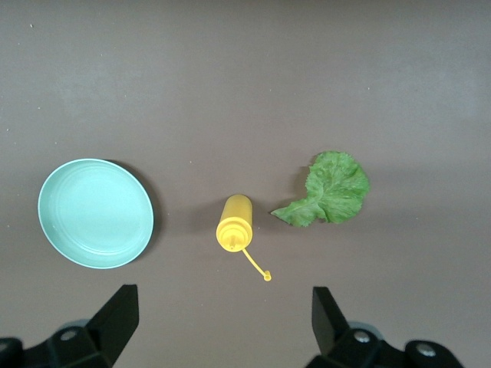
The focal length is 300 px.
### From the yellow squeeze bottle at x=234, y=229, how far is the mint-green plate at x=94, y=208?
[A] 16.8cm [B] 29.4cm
B

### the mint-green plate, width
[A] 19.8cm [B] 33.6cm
A

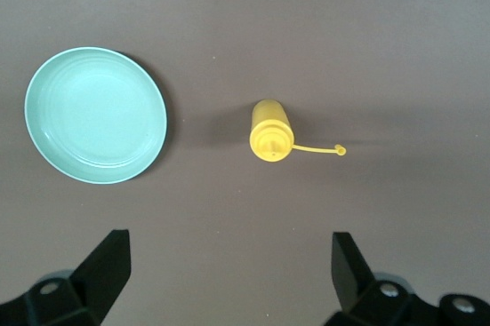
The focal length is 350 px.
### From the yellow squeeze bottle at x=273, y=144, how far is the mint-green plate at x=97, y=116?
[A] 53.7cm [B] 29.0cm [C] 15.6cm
B

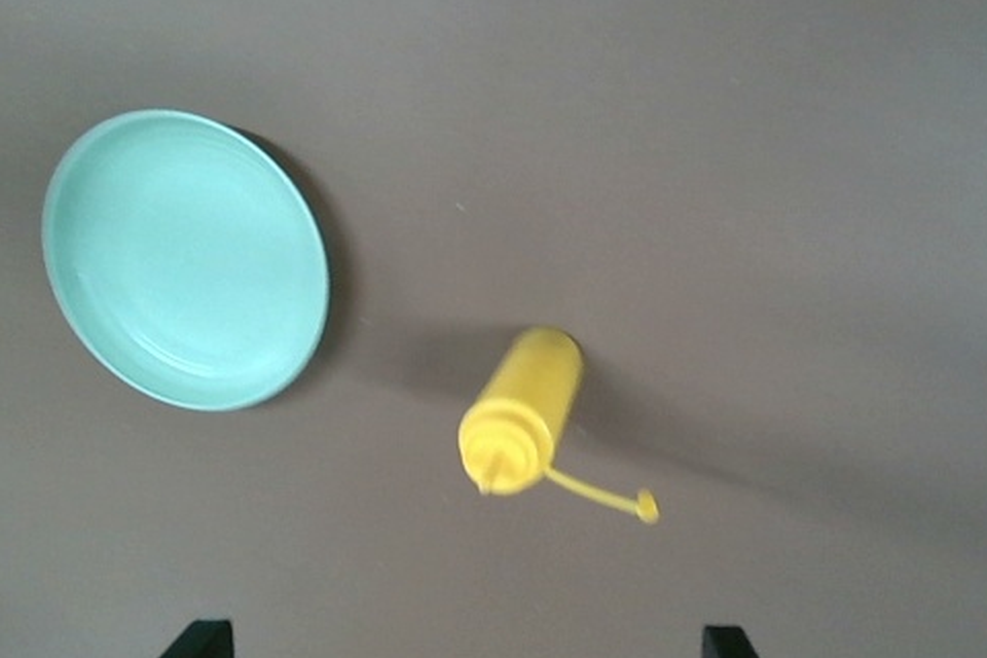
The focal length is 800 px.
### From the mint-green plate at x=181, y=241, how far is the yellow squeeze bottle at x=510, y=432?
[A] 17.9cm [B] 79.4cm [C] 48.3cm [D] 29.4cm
D

